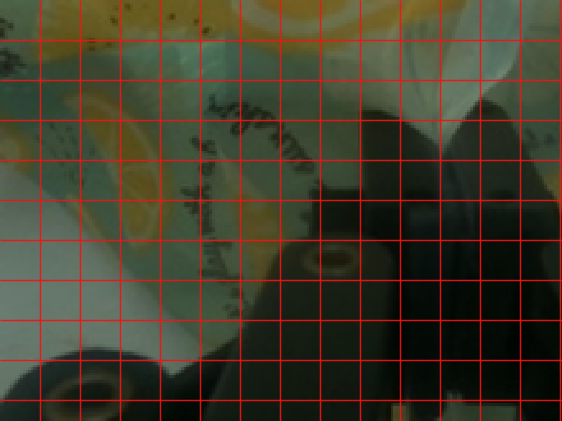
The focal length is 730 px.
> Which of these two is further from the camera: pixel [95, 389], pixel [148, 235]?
pixel [148, 235]
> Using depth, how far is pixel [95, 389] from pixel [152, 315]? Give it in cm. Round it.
10 cm
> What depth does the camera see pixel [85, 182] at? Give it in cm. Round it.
16 cm
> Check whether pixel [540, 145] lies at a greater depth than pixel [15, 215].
nope
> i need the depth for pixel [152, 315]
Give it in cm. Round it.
17 cm
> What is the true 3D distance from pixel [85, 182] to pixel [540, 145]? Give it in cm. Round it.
10 cm
